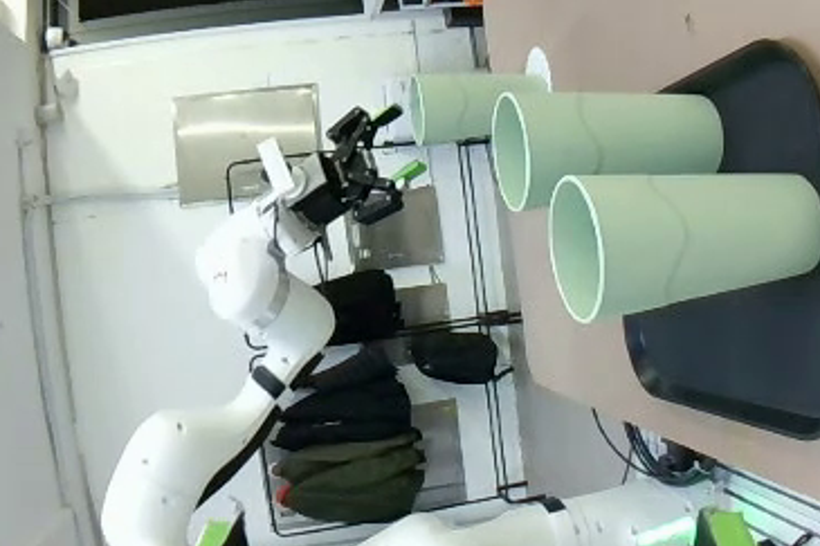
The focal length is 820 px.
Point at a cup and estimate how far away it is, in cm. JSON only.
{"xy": [643, 243], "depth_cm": 43.4}
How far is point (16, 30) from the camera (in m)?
3.482
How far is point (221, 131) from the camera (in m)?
4.078
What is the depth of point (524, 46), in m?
1.006
